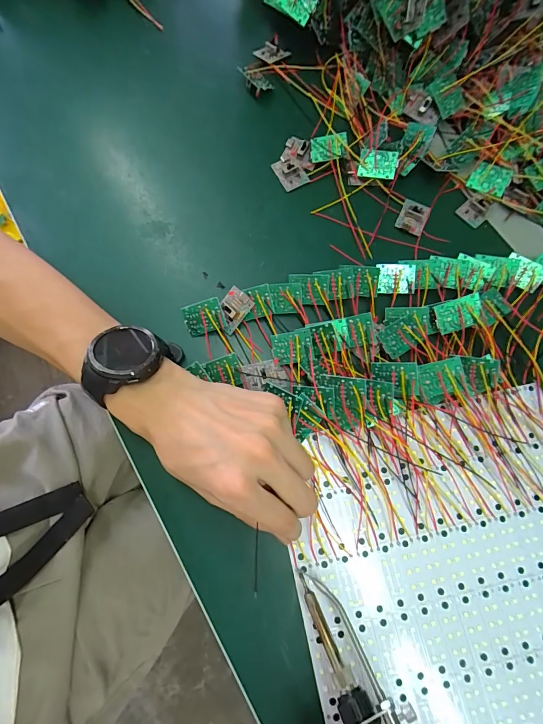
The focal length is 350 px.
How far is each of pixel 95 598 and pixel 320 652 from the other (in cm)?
23.8

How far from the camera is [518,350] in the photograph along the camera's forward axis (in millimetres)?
305

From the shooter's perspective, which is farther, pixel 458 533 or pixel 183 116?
pixel 183 116

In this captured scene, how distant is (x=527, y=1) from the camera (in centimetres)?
36.6

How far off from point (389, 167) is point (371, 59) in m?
0.147

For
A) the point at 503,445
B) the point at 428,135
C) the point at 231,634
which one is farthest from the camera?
the point at 428,135

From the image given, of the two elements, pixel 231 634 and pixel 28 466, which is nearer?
pixel 231 634

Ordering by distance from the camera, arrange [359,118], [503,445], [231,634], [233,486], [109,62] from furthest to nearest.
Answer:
[109,62], [359,118], [503,445], [231,634], [233,486]

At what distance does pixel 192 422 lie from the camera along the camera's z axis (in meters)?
0.230

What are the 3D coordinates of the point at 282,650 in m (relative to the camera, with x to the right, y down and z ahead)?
(0.008, 0.206, 0.251)

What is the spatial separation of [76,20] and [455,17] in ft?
1.384

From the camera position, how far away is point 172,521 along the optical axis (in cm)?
27.2

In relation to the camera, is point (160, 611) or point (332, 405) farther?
point (160, 611)

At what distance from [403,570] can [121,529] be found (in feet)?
0.989

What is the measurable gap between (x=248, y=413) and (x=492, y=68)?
43.3 centimetres

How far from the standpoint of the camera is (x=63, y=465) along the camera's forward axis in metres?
0.387

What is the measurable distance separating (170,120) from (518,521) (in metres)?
0.525

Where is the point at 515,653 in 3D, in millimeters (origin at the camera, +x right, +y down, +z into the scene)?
(175, 209, 252)

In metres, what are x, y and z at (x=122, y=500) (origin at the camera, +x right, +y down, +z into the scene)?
(-0.187, 0.174, 0.441)

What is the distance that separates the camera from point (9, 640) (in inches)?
12.55

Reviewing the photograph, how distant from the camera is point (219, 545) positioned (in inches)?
10.32

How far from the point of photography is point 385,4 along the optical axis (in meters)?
0.329

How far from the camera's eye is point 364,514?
272 mm
